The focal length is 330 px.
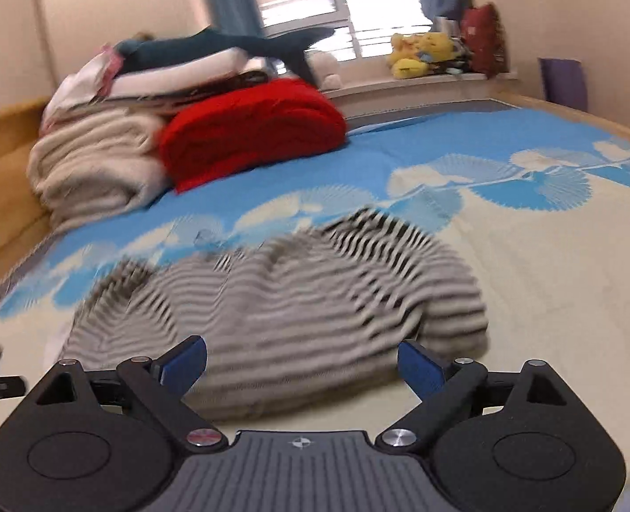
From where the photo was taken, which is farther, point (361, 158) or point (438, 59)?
point (438, 59)

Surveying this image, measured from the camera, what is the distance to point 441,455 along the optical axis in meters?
0.049

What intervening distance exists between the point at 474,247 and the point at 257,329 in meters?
0.319

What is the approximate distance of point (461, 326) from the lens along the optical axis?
25.6 centimetres

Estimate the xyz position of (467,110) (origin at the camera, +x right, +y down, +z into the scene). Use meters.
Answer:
(0.627, -0.598, 1.160)

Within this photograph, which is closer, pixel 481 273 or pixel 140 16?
pixel 481 273

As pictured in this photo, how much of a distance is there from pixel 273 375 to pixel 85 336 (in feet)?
0.832

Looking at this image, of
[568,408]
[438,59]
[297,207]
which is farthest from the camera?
[438,59]

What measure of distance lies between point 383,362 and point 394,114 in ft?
4.193

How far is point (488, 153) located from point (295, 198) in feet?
1.626

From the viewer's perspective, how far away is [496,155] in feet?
2.317

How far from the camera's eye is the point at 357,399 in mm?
267

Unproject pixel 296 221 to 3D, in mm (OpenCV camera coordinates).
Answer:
(-35, -65, 624)

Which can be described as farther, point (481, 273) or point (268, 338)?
point (481, 273)

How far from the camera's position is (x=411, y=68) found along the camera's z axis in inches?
51.45

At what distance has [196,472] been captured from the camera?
0.045 metres

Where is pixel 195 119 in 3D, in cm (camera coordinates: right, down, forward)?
(-35.7, -41.5, 89.2)

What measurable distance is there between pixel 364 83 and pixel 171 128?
0.932 meters

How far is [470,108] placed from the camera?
3.868 ft

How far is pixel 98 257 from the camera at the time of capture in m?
0.723

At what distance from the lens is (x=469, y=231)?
460 millimetres

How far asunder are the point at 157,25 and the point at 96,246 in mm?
1168

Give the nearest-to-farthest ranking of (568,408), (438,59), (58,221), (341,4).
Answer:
(568,408)
(58,221)
(438,59)
(341,4)
